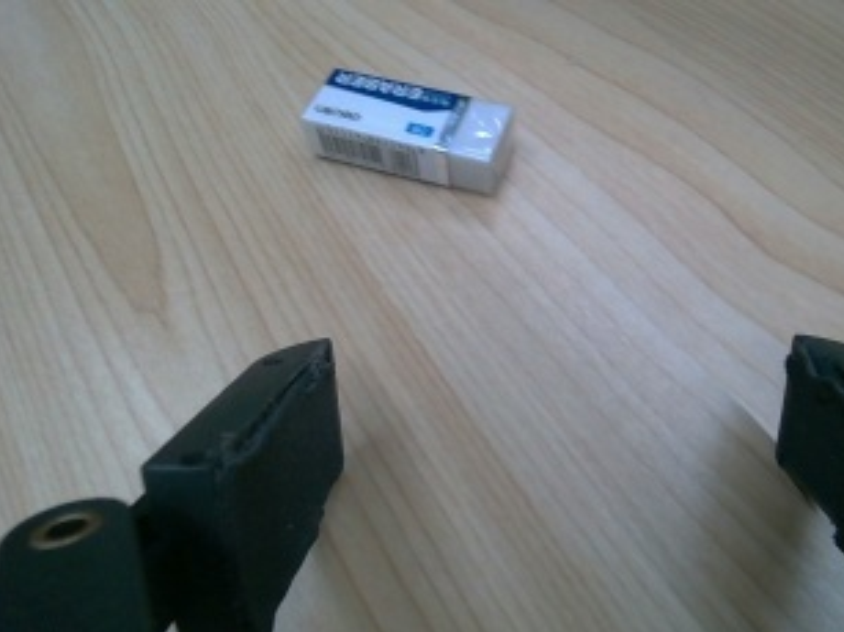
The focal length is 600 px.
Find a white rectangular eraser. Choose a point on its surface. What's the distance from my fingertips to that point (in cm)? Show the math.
Where the fingertips would meet: pixel (557, 364), depth ≈ 11.2 cm
White rectangular eraser: pixel (424, 133), depth ≈ 12.3 cm
Ahead = object depth − fingertip depth = 12.3 − 11.2 = 1.1 cm
Right of the fingertips ≈ -2.7 cm
Down from the fingertips ≈ -4.7 cm
Total distance = √(ahead² + right² + down²) = √(1.1² + (-2.7)² + (-4.7)²) = 5.5 cm
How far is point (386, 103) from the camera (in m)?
0.13
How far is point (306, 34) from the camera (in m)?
0.16
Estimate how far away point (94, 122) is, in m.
0.14
